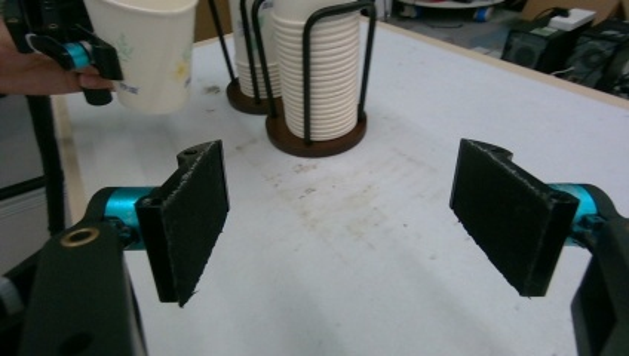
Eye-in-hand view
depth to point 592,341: 6.1 cm
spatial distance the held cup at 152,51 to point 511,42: 172.3 cm
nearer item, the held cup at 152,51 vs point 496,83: the held cup at 152,51
